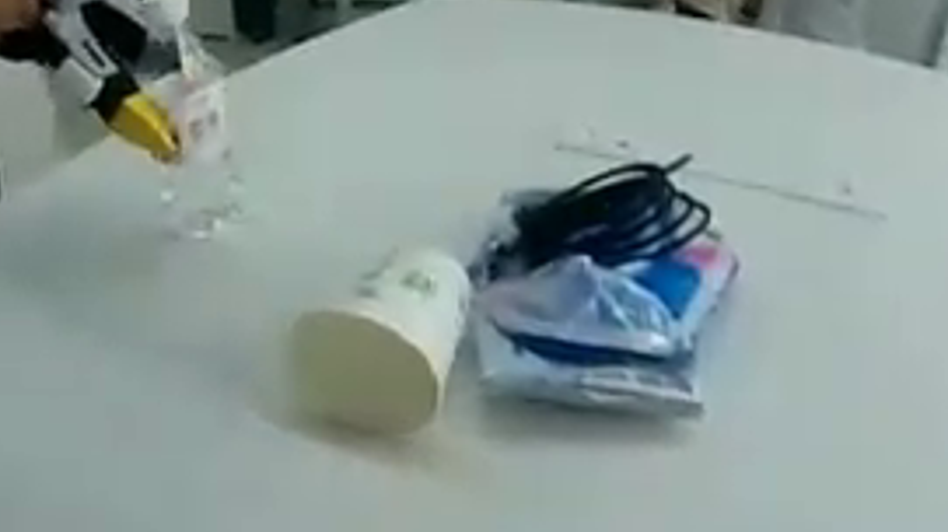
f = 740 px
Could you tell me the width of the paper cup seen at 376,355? 68 millimeters
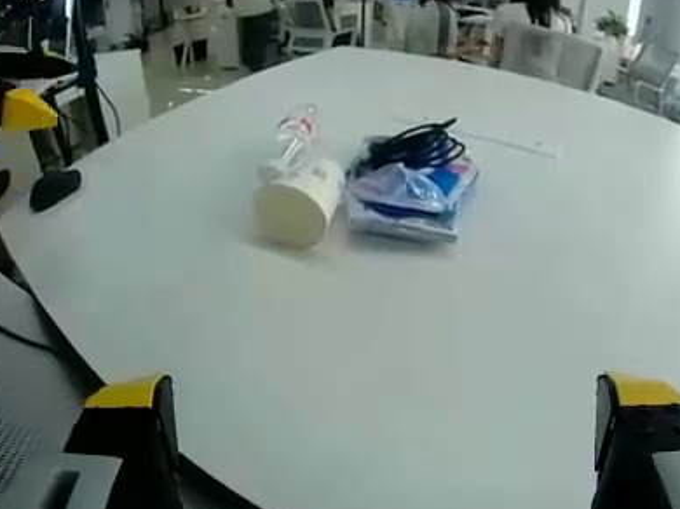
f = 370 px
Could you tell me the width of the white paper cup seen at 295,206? 76 millimeters
